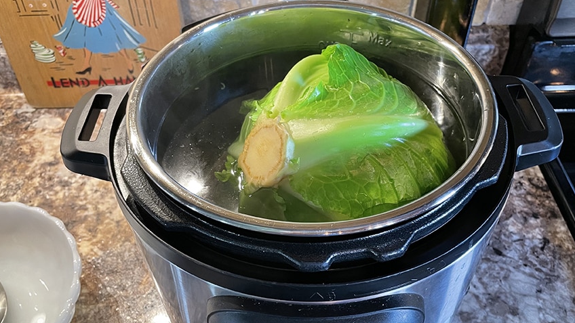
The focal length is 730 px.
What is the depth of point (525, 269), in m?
0.613
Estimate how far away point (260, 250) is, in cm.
40.8
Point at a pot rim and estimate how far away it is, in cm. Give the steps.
Position in the image: (337, 225)
Opposite edges: (128, 139), (494, 131)
Span in the image = sqrt((494 - 128)^2 + (139 - 131)^2) = 366 px
Actual span ≈ 21.5 cm
Distance from the camera = focal length * actual span / span in the image = 730 * 21.5 / 366 = 42.9 cm
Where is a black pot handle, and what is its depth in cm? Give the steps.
Position in the image: (91, 133)
Opposite edges: (78, 173), (108, 85)
Span in the image = sqrt((108 - 78)^2 + (173 - 85)^2) = 93 px
Actual span ≈ 6.1 cm
Distance from the camera = focal length * actual span / span in the image = 730 * 6.1 / 93 = 47.9 cm
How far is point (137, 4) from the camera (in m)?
0.688
